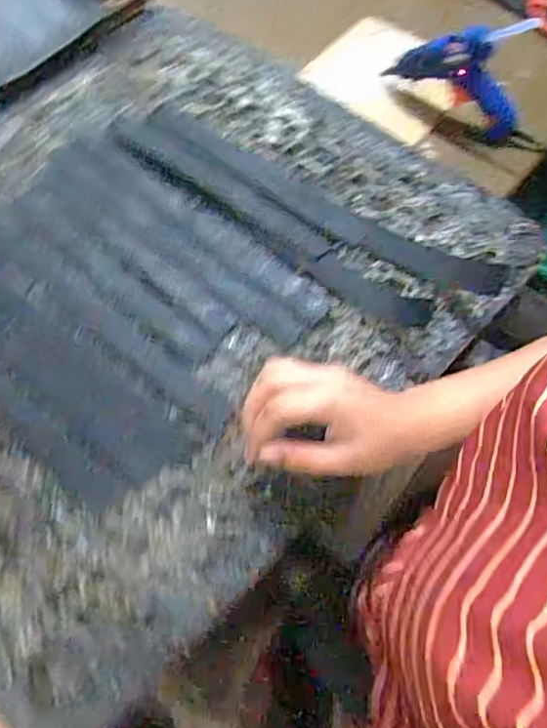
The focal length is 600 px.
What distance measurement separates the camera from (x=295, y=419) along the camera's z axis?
38.1cm

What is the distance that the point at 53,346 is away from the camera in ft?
1.579

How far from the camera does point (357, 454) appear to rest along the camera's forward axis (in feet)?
1.268

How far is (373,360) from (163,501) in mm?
192

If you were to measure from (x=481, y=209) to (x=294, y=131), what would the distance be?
7.68 inches

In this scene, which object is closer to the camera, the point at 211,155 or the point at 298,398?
the point at 298,398

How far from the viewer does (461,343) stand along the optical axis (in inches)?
18.79

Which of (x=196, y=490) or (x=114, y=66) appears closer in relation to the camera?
(x=196, y=490)

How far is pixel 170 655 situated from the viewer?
0.389 meters

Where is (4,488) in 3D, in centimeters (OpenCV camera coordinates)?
(-19.3, 8.9, 43.2)

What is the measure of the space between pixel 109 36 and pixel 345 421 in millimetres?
529

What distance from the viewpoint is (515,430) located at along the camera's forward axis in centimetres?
32.2

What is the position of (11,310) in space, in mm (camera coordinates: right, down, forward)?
(-219, -45, 495)

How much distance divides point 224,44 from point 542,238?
391 mm

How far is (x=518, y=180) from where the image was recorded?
56.5 cm

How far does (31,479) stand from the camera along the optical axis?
436mm

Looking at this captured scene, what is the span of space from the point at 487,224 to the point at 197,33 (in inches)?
15.00

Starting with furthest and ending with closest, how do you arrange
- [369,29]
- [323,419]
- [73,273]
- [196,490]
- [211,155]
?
[369,29] > [211,155] > [73,273] > [196,490] > [323,419]

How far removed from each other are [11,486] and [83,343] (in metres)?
0.121

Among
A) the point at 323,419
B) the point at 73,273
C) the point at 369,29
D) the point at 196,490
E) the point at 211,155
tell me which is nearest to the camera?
the point at 323,419

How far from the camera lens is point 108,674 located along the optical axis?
383 mm

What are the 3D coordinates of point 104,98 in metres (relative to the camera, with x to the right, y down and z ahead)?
(-0.176, -0.276, 0.604)

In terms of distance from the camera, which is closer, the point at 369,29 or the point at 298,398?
the point at 298,398
